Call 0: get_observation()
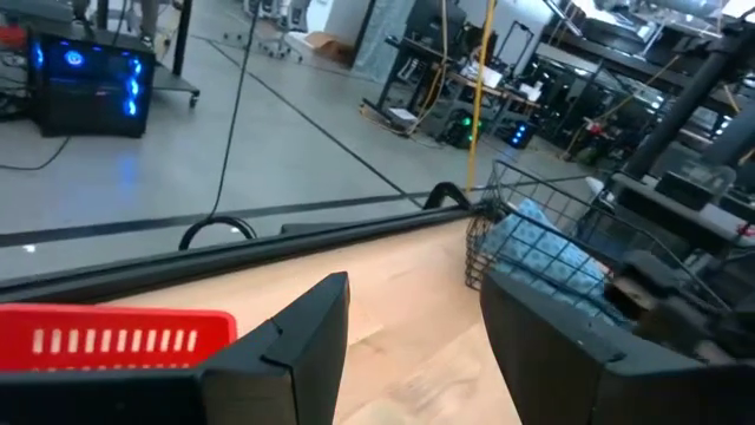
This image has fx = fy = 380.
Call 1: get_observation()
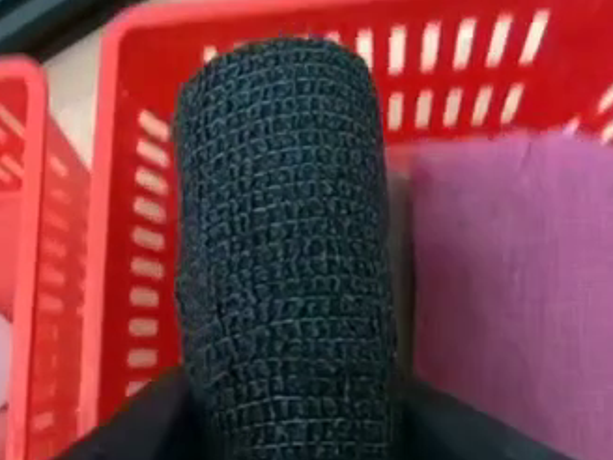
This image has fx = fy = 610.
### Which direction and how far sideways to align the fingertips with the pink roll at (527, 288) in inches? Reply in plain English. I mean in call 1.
Around 1.7 inches right.

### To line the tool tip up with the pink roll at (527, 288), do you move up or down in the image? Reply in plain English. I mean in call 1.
Up, toward the pink roll at (527, 288).

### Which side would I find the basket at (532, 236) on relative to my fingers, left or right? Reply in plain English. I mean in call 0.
From what I can see, right.

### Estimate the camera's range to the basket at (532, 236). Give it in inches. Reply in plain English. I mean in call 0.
It's about 18.9 inches away.

